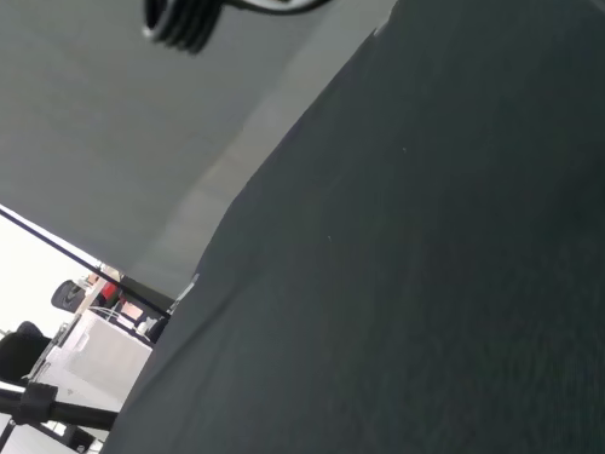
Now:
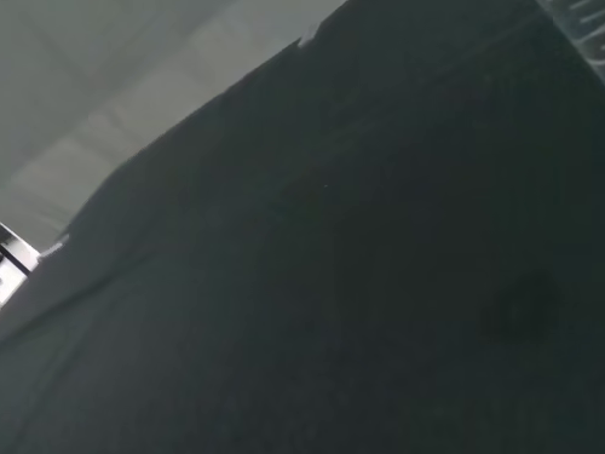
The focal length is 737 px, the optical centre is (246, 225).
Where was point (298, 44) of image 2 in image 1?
[374, 33]
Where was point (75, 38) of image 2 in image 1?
[182, 97]
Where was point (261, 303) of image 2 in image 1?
[357, 271]
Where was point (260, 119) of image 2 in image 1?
[347, 111]
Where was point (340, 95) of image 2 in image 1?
[413, 61]
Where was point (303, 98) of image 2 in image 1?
[382, 78]
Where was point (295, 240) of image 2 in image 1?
[383, 205]
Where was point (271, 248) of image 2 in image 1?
[362, 220]
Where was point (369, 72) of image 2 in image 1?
[438, 30]
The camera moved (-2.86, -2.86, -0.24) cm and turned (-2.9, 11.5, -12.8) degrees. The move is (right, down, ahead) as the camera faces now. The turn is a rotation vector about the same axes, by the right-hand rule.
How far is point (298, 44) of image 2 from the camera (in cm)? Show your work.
In image 1: (374, 33)
Lens distortion: small
Corrected for the turn = (374, 33) rotated by (2.9, -11.5, 12.8) degrees = (270, 14)
Disparity in y = 14 - 44 = -30 px
Pixels from centre = 14 - 225 = -211 px
Depth = (focal length * move down - pixels from centre * move ahead) / disparity = (737 * (-2.86) - (-211) * (-0.24)) / (-30) = (-2107.82 - 50.64) / (-30) = -2158.46 / (-30) = 71.9 cm
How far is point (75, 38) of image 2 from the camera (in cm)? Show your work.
In image 1: (182, 97)
Lens distortion: small
Corrected for the turn = (182, 97) rotated by (2.9, -11.5, 12.8) degrees = (64, 25)
Disparity in y = 25 - 38 = -13 px
Pixels from centre = 25 - 225 = -200 px
Depth = (focal length * move down - pixels from centre * move ahead) / disparity = (737 * (-2.86) - (-200) * (-0.24)) / (-13) = (-2107.82 - 48) / (-13) = -2155.82 / (-13) = 165.8 cm
